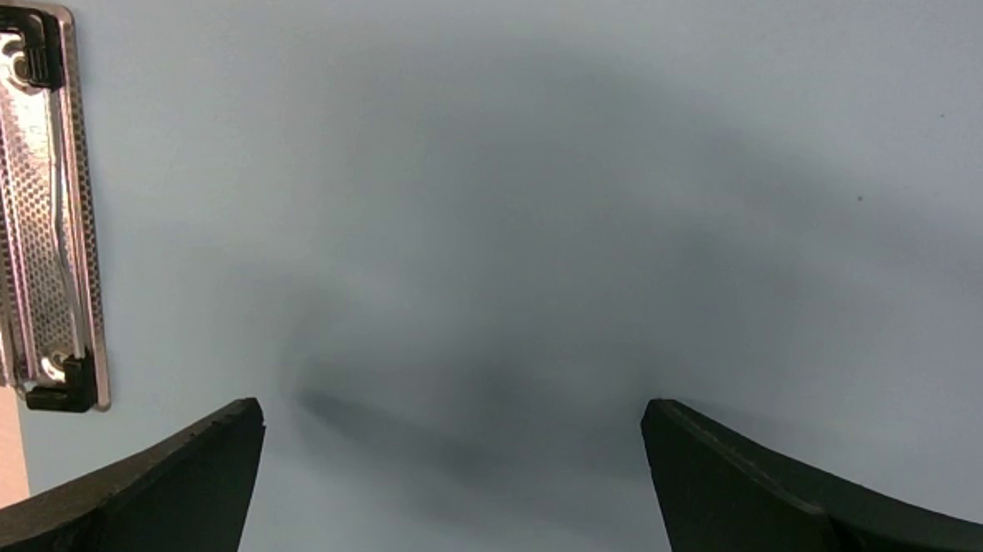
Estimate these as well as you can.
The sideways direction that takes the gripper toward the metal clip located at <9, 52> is left.
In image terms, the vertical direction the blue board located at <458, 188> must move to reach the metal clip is up.
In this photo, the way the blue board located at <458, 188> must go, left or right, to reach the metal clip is left.
